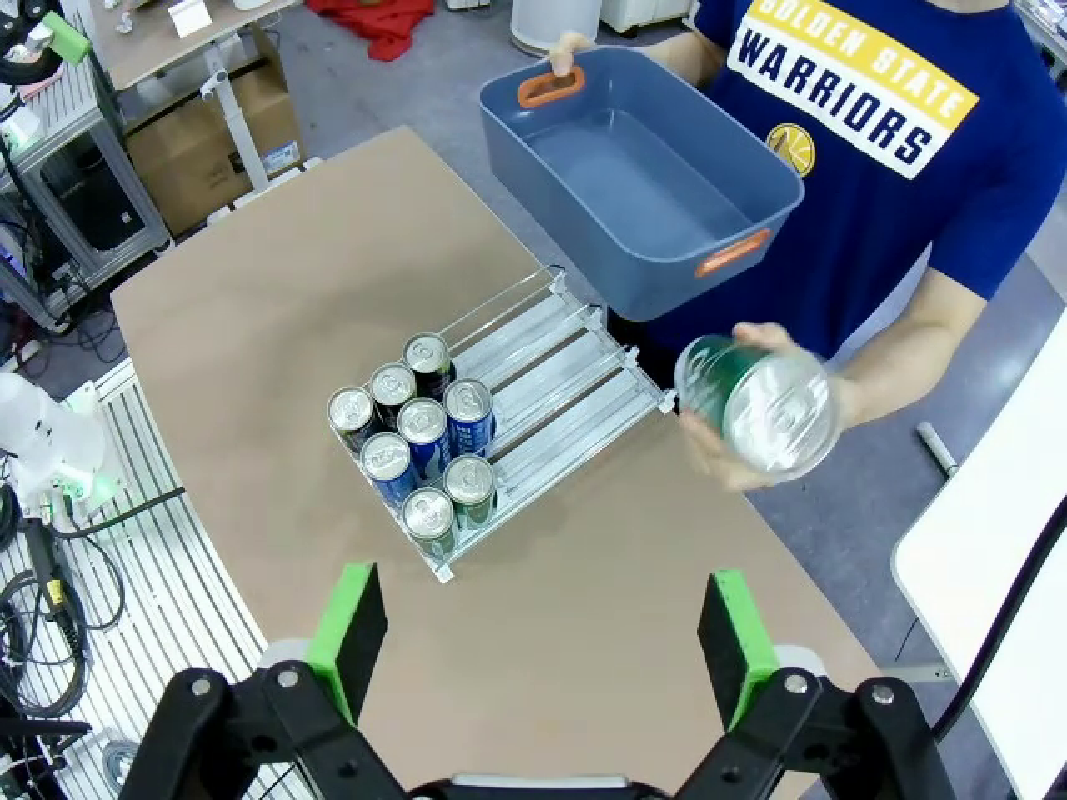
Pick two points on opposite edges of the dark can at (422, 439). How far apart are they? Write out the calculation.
Real size ≈ 4.2 cm
Opposite edges: (409, 442), (448, 436)
Size in pixels = √((448 - 409)² + (442 - 436)²) = 39 px
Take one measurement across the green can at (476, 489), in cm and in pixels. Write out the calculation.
Real size ≈ 4.5 cm
Opposite edges: (452, 499), (494, 482)
Size in pixels = √((494 - 452)² + (499 - 482)²) = 45 px
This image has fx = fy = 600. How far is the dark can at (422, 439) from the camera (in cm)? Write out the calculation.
Distance = focal length × real size / size in pixels = 600 × 4.2 / 39 = 64.6 cm
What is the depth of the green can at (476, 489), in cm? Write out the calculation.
Distance = focal length × real size / size in pixels = 600 × 4.5 / 45 = 60.0 cm
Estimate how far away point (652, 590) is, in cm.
69.9
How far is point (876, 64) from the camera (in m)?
0.434
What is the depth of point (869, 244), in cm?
56.4
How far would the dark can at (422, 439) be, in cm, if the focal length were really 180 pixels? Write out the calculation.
Distance = focal length × real size / size in pixels = 180 × 4.2 / 39 = 19.4 cm
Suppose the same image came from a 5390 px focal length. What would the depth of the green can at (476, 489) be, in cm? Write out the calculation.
Distance = focal length × real size / size in pixels = 5390 × 4.5 / 45 = 539.0 cm
